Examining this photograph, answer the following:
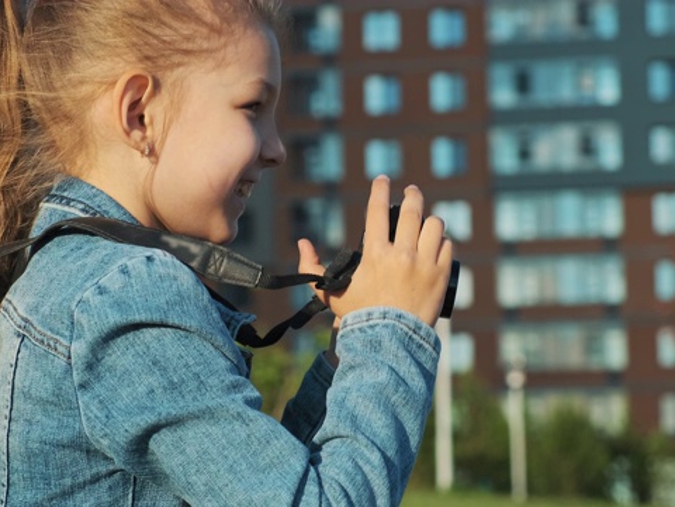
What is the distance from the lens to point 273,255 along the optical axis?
48.7 meters

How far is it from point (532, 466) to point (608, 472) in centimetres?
221

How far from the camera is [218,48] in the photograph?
144 cm

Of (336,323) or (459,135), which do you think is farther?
(459,135)

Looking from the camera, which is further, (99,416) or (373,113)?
(373,113)

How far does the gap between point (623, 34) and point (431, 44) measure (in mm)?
5813

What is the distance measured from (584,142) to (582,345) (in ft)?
20.4

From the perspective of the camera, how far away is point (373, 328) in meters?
1.33

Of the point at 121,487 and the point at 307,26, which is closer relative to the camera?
the point at 121,487

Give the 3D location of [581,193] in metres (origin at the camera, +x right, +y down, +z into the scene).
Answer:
(7.41, -1.82, 49.01)

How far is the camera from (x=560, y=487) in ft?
134

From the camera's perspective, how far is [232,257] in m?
1.32

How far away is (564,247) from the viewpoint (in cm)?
4957

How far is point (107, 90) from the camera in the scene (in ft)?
4.72

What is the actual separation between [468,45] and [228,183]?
4832cm

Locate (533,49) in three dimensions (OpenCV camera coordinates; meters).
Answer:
(5.91, -6.13, 48.62)

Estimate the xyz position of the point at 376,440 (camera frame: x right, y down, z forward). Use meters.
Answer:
(0.03, 0.15, 1.27)

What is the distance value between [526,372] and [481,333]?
186 centimetres

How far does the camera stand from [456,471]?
138 feet

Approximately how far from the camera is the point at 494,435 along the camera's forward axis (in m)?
42.4

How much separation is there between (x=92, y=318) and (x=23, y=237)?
0.27 m
